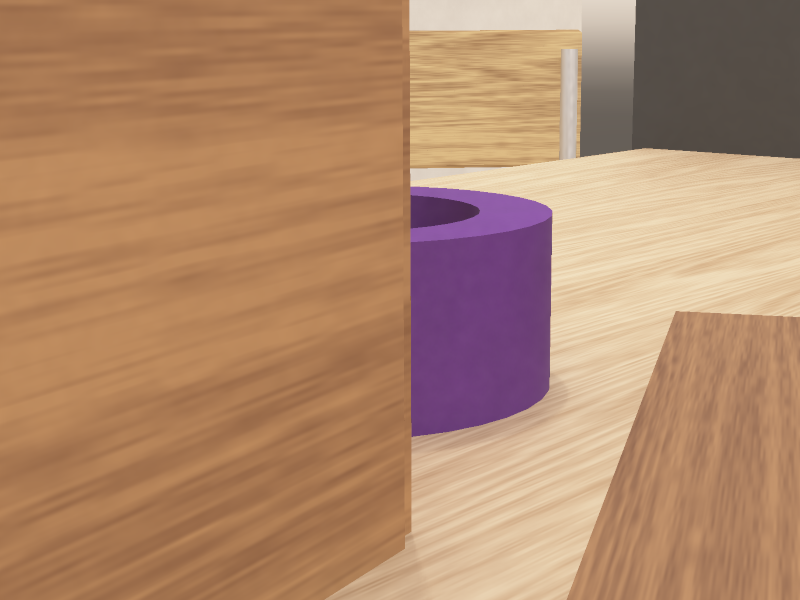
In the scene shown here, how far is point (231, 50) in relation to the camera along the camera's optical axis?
0.692 ft

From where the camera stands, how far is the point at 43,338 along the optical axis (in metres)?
0.183

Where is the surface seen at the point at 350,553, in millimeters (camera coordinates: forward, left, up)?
(255, 9, -46)

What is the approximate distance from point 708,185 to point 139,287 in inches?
26.53

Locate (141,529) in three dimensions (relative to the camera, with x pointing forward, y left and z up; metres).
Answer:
(0.204, 0.037, -0.033)

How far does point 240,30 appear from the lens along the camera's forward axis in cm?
21.2

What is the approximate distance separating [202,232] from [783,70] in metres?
0.835

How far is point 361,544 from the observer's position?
10.15 inches

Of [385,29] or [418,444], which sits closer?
[385,29]

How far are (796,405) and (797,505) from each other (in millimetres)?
78

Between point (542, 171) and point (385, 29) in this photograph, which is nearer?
point (385, 29)

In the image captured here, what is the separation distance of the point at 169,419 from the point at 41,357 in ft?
0.094

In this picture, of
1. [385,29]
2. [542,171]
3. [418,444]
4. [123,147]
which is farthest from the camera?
[542,171]

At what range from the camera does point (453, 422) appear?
1.141 ft

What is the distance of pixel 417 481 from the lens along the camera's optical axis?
1.020 feet

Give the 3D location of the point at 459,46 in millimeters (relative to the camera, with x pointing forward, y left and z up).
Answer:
(2247, -95, 404)

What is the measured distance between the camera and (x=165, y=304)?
20.3 cm

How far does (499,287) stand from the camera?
0.350 metres

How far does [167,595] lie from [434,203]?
0.725ft

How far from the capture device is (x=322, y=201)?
23.6 centimetres

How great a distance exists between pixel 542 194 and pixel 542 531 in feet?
1.733

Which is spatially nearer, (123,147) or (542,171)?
(123,147)

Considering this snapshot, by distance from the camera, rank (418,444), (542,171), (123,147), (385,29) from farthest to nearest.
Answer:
(542,171) > (418,444) > (385,29) > (123,147)
